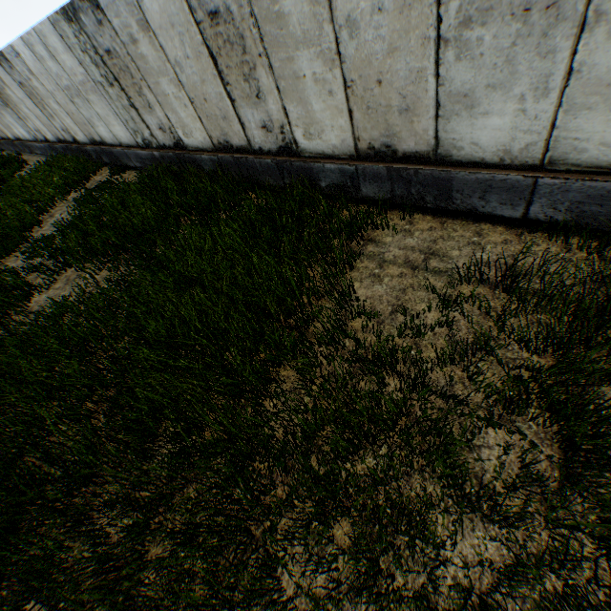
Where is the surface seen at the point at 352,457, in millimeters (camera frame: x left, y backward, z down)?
(-477, -3086, 1538)

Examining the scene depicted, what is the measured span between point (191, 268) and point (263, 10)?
387cm

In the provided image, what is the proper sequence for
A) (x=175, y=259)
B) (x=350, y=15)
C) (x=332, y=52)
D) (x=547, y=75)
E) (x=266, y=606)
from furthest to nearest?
(x=175, y=259), (x=332, y=52), (x=350, y=15), (x=547, y=75), (x=266, y=606)

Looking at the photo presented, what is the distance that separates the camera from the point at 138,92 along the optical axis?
22.7ft

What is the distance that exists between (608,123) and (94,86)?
10.4 metres

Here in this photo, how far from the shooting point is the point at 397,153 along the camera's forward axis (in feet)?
14.3

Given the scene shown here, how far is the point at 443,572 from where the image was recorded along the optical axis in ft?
7.88

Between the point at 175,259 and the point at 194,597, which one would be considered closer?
the point at 194,597

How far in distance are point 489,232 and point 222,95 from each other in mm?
5051

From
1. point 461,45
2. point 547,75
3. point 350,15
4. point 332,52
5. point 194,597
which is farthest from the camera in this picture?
point 332,52

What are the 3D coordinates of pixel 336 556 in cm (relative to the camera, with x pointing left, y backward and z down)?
(-27, -262, 215)

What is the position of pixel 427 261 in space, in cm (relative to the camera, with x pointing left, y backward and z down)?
(-172, -431, -63)

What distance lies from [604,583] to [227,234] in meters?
5.60

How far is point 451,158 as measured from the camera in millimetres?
3986

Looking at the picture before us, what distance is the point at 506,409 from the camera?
2.75m

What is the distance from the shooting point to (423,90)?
11.7 ft

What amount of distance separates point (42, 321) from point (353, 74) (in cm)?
700

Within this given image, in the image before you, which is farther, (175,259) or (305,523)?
(175,259)

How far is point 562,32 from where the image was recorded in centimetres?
263

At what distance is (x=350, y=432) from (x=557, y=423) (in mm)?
1828

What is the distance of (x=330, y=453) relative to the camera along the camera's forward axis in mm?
3170

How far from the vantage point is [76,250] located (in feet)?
24.1
